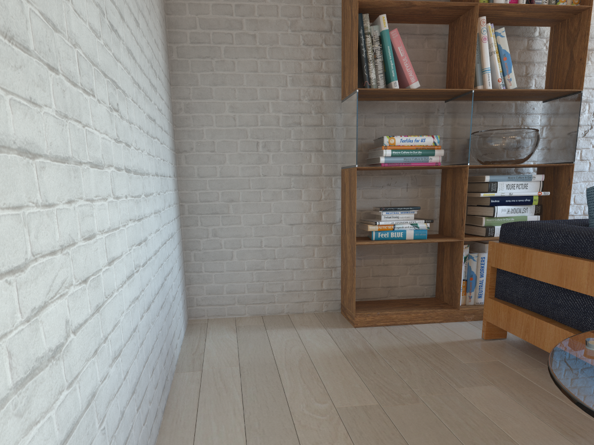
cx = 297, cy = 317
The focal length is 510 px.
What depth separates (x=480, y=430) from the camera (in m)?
1.76

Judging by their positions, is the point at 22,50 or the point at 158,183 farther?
the point at 158,183

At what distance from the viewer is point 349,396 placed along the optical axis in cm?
206

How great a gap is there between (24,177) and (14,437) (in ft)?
1.16

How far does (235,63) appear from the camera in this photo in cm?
296

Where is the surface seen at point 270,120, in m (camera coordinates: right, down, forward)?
(-0.16, -1.19, 3.07)

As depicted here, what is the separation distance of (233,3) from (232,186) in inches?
39.9

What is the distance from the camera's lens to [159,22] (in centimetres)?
251

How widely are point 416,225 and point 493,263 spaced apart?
57 centimetres

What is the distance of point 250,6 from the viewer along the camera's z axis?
290 cm

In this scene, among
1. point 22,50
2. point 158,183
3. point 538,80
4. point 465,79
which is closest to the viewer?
point 22,50

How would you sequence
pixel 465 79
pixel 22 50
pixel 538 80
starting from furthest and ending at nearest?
pixel 538 80 > pixel 465 79 > pixel 22 50

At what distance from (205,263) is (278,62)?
128cm

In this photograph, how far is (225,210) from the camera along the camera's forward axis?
3161mm

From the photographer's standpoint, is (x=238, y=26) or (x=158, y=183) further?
(x=238, y=26)

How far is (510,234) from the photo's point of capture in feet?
8.17

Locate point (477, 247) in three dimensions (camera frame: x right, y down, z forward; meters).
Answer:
(1.15, -0.44, 3.23)

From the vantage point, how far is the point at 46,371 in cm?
74

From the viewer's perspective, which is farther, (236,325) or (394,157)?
(236,325)

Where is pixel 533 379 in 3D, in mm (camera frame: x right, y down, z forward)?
(1029, 272, 2197)

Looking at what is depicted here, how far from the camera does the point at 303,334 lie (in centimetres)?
292

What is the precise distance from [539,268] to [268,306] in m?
1.69

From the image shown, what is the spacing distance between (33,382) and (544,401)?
1.86 meters
